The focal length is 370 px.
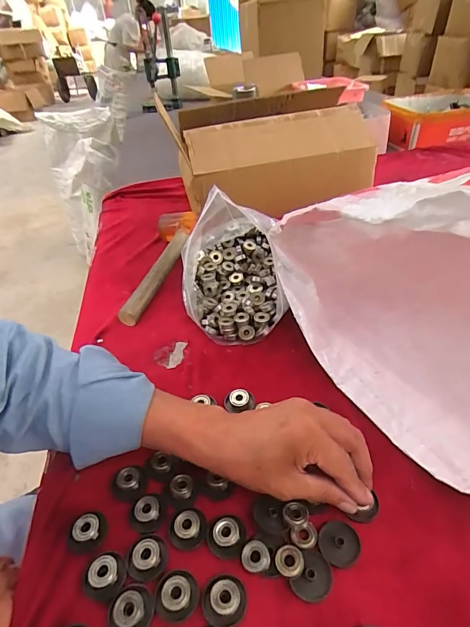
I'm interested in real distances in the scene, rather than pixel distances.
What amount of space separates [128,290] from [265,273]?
0.23 meters

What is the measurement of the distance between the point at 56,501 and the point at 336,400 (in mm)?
295

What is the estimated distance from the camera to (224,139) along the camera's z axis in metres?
0.80

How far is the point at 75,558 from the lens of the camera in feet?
1.02

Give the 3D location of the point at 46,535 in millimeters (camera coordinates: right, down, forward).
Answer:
(-163, 192, 325)

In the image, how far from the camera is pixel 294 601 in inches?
10.86

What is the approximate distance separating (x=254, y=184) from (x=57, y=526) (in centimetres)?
65.5

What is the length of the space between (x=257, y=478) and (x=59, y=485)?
0.20 meters

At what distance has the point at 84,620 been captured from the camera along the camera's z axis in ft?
0.92

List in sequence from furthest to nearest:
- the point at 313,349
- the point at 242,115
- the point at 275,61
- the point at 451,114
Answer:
the point at 275,61
the point at 451,114
the point at 242,115
the point at 313,349

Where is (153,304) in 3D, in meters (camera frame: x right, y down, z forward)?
(-0.127, -0.014, 0.583)

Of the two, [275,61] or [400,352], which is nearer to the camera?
[400,352]

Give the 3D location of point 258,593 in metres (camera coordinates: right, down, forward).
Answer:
(0.018, 0.210, 0.281)

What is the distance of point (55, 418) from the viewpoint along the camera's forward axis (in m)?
0.32

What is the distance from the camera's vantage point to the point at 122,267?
66.6 cm

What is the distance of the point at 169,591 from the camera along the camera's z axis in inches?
11.05

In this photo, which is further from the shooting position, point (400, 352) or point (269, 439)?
point (400, 352)

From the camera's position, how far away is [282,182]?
0.76 metres

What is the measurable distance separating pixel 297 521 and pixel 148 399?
0.16 m

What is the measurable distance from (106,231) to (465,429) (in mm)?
719

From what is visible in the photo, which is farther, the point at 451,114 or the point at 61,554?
the point at 451,114

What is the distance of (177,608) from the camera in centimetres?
27.4

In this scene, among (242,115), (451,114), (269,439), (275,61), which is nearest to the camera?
(269,439)
